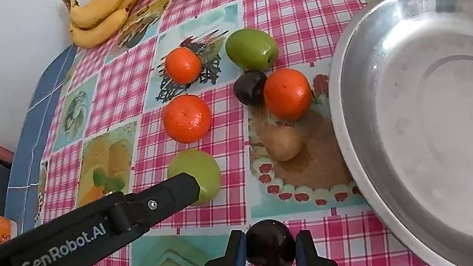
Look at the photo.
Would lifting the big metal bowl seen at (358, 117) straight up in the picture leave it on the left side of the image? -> no
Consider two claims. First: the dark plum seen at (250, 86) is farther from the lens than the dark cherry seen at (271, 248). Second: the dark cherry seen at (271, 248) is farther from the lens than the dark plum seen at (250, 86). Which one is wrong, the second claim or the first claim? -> the second claim
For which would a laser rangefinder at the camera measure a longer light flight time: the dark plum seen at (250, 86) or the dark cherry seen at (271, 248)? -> the dark plum
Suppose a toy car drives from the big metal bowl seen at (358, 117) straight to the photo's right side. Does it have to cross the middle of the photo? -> no
